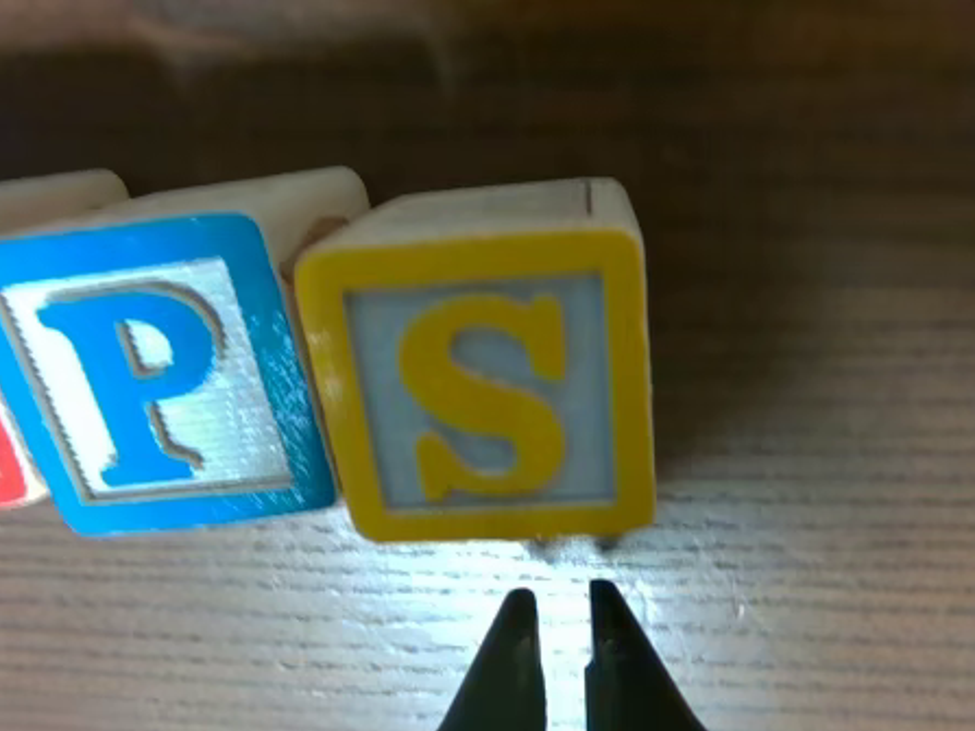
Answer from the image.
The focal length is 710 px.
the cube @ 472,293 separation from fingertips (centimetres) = 6
